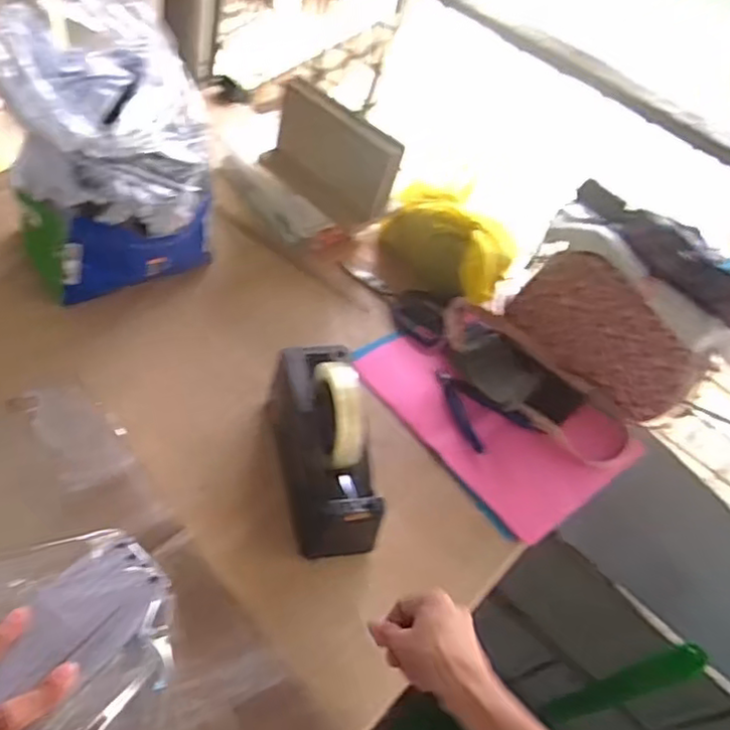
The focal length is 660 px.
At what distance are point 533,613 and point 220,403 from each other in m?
0.827

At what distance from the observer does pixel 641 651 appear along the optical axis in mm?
1225

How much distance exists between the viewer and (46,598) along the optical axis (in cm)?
37.6

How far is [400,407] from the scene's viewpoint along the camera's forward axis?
840 mm

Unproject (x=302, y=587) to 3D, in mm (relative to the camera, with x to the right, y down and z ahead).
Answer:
(-65, 218, 639)

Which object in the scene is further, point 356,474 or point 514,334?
point 514,334

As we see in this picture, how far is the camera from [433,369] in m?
0.872

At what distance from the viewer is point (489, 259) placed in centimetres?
90.2

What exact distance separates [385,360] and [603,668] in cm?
79.6

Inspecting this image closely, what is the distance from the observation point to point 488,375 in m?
0.859

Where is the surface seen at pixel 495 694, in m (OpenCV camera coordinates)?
(0.087, 0.234, 0.492)

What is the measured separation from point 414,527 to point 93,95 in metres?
0.525

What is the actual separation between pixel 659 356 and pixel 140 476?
60.8 centimetres

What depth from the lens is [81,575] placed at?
1.292 feet

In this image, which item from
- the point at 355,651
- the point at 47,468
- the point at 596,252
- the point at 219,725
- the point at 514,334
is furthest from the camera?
the point at 514,334

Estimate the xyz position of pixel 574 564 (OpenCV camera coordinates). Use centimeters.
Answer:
(33.5, 34.0, 121.2)

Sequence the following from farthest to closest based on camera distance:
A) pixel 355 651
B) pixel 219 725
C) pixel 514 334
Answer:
pixel 514 334 → pixel 355 651 → pixel 219 725

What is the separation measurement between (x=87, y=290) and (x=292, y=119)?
378mm

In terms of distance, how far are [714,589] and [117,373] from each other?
0.900 meters

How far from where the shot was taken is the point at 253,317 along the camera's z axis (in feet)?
2.813

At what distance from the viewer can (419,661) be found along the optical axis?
527 millimetres

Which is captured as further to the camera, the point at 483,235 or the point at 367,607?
the point at 483,235

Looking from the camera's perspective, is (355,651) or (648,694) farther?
(648,694)
